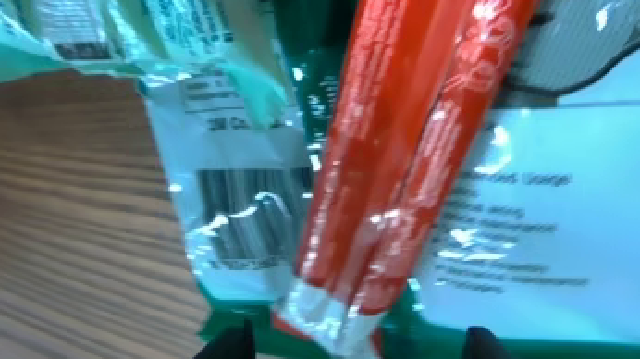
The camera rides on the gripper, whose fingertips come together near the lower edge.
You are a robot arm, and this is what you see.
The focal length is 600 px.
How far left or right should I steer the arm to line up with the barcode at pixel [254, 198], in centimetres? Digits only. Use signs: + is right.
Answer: -2.6
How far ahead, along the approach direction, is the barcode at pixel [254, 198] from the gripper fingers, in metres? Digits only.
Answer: 0.059
